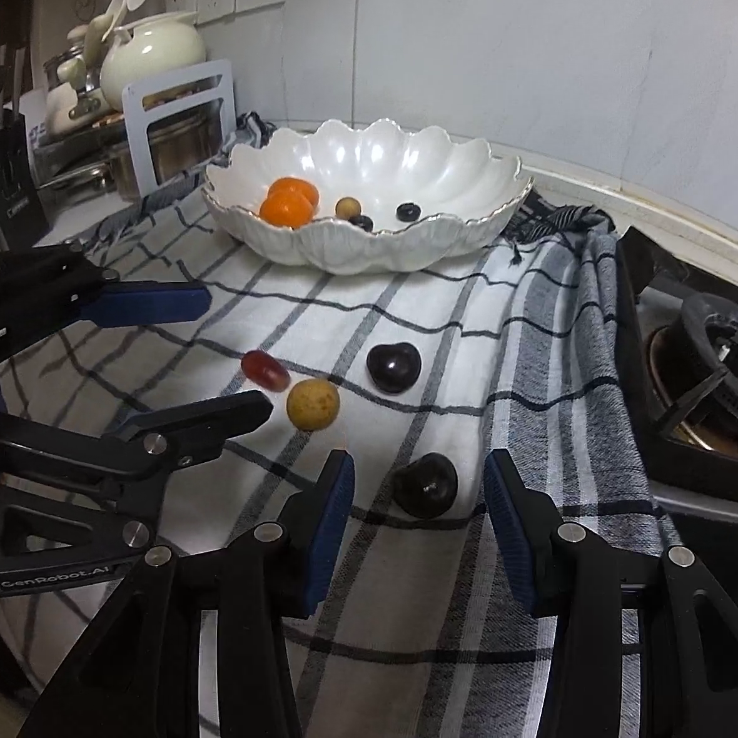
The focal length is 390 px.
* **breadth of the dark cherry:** 3 centimeters
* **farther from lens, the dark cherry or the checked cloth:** the checked cloth
